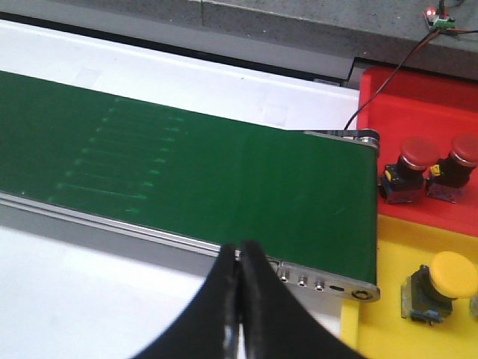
Prompt: If this photo were mirrored side-to-side, on which side of centre would the yellow tray at column 374, row 329 be: right or left?
Response: left

Prompt: If the red button at column 465, row 143 switched sides relative to the gripper, would it end up on the camera's right?
Response: no

Prompt: If you ran np.flipud on the photo, which side would the yellow-capped button at column 453, row 274 appear on, right or left?
Response: right

